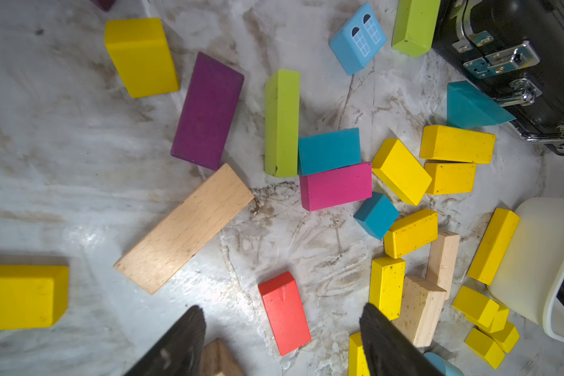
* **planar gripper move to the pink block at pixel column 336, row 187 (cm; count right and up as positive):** 4, 2
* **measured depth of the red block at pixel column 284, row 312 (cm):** 17
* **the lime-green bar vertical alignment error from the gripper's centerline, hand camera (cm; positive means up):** 7
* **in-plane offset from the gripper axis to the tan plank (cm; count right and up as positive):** -6, 1
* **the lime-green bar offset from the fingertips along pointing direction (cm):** 7
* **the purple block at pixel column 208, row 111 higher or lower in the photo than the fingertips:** higher
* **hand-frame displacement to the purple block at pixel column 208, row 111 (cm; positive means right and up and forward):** -5, 7, 7
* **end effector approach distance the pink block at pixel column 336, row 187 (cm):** 9
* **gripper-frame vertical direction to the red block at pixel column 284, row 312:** down
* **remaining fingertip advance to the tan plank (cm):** 5
